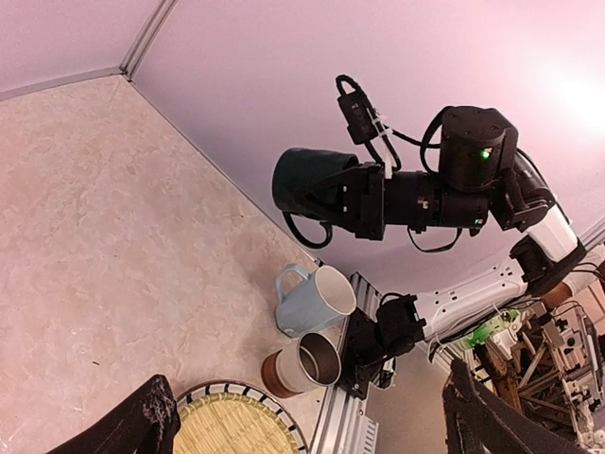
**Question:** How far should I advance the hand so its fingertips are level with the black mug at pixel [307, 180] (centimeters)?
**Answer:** 26.7 centimeters

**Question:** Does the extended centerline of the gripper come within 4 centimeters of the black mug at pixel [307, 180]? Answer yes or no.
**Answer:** Yes

